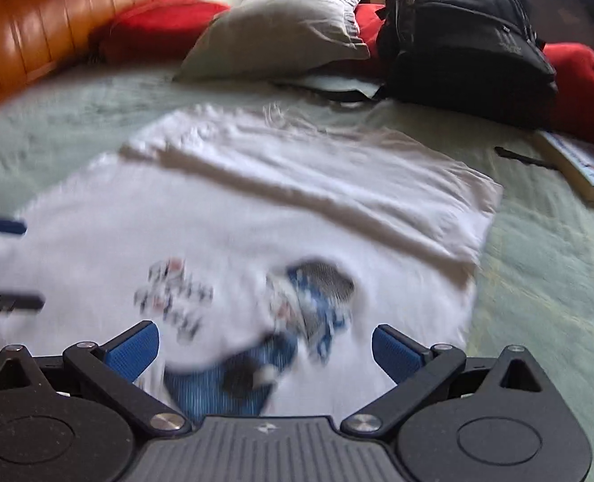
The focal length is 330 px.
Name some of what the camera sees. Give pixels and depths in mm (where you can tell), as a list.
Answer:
- black backpack (466, 35): 414 mm
- book (591, 174)
- grey pillow (278, 31): 611 mm
- orange-brown headboard (10, 31)

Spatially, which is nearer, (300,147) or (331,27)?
(300,147)

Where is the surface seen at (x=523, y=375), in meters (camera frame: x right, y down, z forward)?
(0.064, 0.036, 0.071)

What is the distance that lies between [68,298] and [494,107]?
668 mm

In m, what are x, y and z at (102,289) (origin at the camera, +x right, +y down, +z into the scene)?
(-0.154, 0.039, 0.231)

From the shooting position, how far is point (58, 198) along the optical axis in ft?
1.056

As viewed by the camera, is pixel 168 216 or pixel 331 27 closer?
pixel 168 216

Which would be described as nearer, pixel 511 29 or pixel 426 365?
pixel 426 365

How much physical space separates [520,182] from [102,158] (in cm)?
56.3

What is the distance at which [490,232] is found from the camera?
290 mm

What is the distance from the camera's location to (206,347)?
0.201 m

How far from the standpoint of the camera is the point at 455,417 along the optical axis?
0.056 m

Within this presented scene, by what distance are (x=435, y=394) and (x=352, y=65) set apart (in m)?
0.679

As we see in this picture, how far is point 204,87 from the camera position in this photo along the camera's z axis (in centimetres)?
62.4

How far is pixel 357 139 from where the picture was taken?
1.368 ft

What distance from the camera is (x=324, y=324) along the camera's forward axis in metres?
0.215

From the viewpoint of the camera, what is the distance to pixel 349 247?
266 mm

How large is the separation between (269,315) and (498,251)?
0.221m
